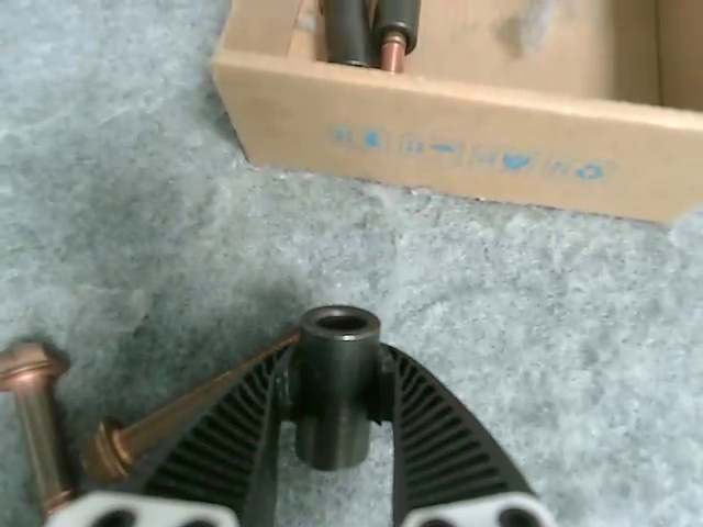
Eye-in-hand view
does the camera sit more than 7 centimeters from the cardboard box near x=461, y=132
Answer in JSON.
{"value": true}

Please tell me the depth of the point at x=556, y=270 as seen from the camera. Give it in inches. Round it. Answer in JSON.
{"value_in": 6}

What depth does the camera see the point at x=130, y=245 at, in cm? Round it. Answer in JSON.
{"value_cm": 17}

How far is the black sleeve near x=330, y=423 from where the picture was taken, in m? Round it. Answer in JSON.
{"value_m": 0.11}

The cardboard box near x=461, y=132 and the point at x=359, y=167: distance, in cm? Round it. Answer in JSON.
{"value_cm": 4}

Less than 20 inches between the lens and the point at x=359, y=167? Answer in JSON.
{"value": true}

